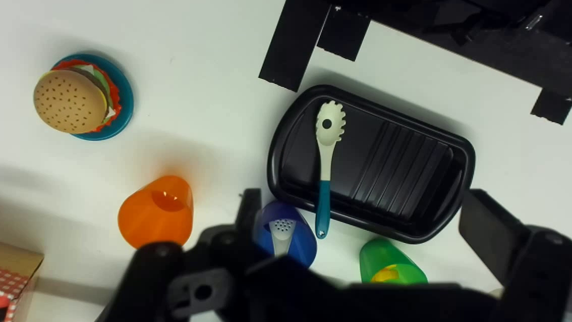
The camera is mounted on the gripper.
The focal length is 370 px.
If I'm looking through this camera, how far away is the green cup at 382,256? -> 45.9 cm from the camera.
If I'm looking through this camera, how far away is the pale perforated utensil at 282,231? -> 42.8 cm from the camera.
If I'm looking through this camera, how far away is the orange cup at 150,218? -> 45.3 cm from the camera.
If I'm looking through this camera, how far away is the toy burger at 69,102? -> 37.8 cm from the camera.
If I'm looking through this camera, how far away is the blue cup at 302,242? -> 43.1 cm from the camera.
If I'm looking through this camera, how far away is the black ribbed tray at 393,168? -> 48.1 cm from the camera.
